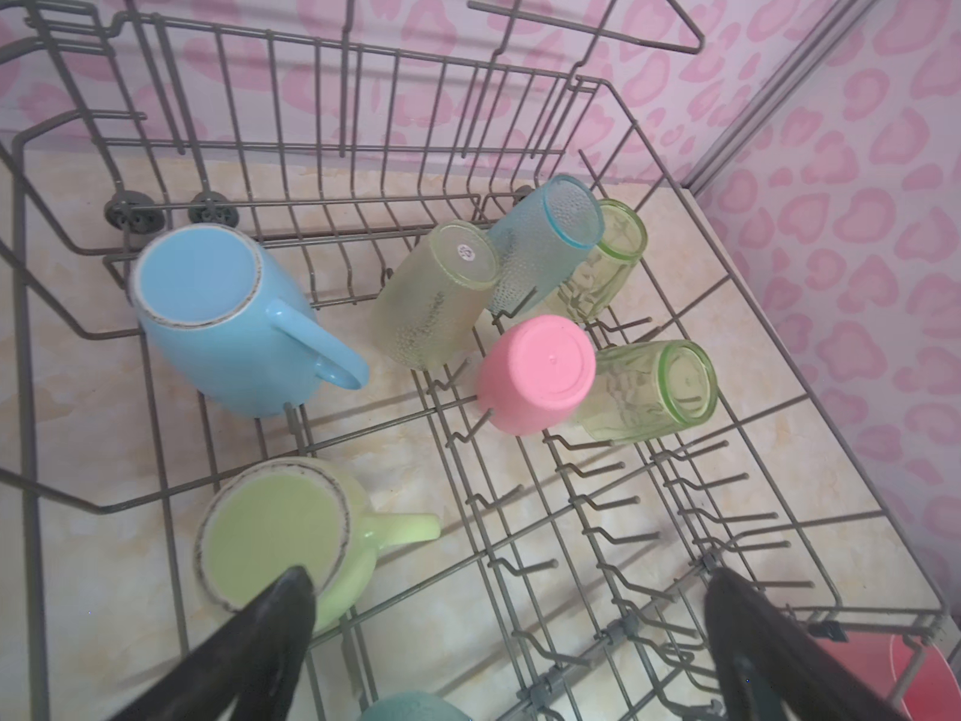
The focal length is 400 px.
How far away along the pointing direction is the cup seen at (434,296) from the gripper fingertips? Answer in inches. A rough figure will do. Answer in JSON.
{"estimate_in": 8}

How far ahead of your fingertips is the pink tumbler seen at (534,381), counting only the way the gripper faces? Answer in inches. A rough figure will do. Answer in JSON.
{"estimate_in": 6}

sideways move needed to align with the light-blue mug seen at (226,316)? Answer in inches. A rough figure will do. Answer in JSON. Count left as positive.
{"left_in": 5}

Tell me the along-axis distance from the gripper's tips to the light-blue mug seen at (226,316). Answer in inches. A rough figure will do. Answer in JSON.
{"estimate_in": 5}

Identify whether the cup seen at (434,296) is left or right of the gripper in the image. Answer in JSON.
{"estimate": "left"}

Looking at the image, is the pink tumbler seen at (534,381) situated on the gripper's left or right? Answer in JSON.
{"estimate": "right"}

